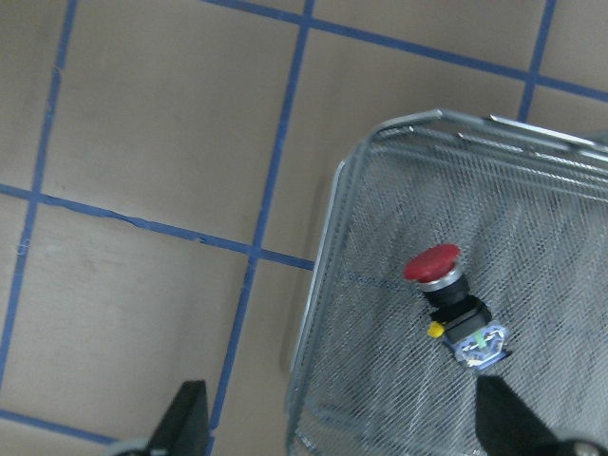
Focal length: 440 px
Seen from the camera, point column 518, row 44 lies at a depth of 44.2 cm.
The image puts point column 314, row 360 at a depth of 44.9 cm.
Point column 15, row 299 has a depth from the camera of 46.8 cm.
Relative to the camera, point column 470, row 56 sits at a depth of 44.4 cm.
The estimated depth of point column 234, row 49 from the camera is 44.9 cm.
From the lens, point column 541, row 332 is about 44.3 cm away.
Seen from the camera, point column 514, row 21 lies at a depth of 44.1 cm.
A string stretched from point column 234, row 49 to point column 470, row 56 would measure 23.9 cm.
